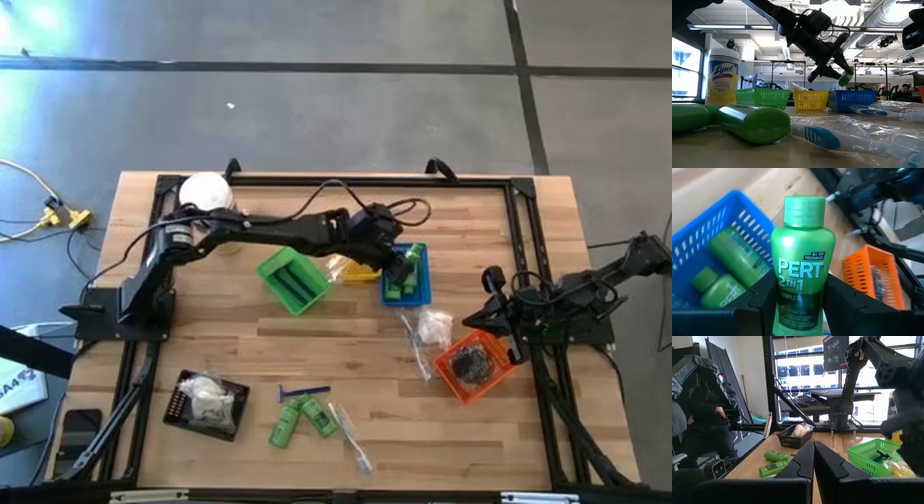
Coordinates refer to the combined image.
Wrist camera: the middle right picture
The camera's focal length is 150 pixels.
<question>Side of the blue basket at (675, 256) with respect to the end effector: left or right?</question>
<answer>Left</answer>
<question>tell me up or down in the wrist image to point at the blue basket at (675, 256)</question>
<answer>Up</answer>
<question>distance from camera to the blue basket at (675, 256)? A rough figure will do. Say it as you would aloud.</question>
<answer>Twelve centimetres</answer>
